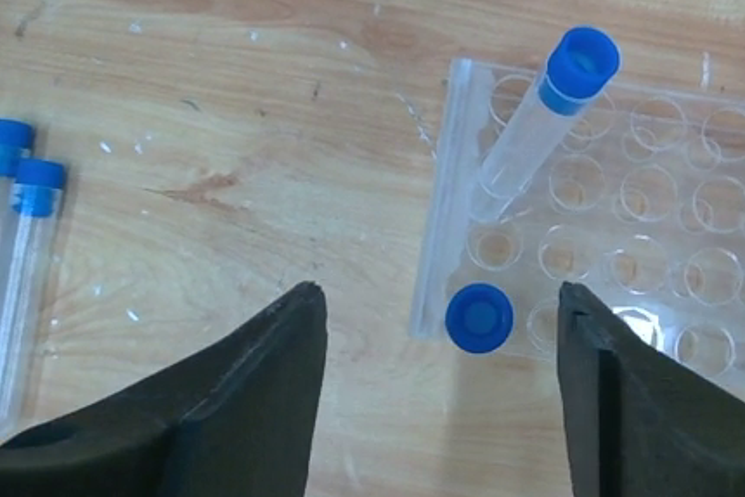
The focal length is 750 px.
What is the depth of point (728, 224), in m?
0.222
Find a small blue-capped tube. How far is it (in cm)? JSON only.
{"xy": [6, 146], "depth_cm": 22.8}
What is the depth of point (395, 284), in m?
0.226
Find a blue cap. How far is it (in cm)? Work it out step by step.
Location: (583, 64)
Edges: (546, 102), (607, 34)
Apparent span = sqrt((607 - 546)^2 + (102 - 34)^2) = 91 px
Actual span ≈ 1.9 cm
Depth = focal length * actual span / apparent span = 750 * 1.9 / 91 = 15.7 cm
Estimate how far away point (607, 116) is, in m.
0.230
